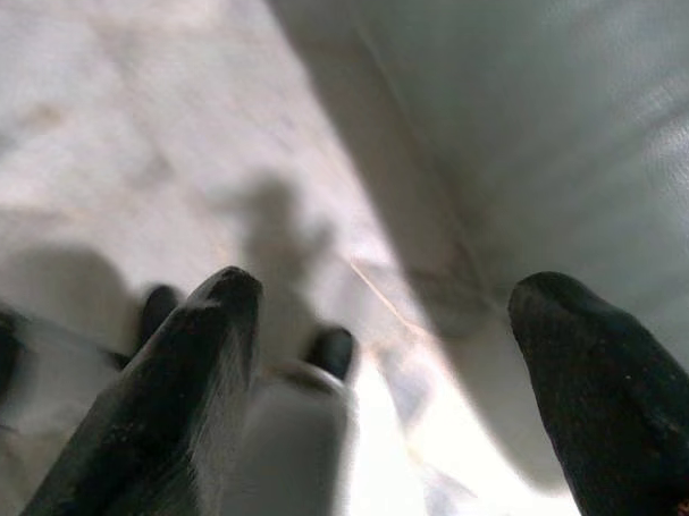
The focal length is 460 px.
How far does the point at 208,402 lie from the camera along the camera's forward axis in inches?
2.57

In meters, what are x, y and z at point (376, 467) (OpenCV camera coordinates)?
(0.043, 0.287, 0.631)

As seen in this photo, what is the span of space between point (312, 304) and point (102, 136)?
1.274ft

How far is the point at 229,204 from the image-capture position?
655 mm

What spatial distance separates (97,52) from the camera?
0.68 metres

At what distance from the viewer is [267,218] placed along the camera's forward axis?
65.3 cm

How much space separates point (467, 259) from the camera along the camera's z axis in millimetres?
643

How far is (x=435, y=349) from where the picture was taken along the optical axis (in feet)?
2.09

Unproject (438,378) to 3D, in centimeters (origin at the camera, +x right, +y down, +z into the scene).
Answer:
(12.9, 16.5, 63.4)

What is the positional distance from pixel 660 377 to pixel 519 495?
66.8 centimetres

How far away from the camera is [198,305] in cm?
7.8

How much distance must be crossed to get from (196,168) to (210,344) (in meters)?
0.64

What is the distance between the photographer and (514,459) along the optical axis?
2.048 ft

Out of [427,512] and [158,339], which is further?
[427,512]

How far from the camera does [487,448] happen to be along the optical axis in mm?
627

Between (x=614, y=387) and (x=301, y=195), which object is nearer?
(x=614, y=387)

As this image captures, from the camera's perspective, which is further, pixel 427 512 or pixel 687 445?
pixel 427 512

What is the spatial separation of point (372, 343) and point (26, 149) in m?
0.57

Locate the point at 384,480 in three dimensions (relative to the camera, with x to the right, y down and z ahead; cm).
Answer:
(5.4, 30.3, 63.0)

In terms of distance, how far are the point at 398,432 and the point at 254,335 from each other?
58.8cm

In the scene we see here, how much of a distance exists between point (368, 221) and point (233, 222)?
190 millimetres
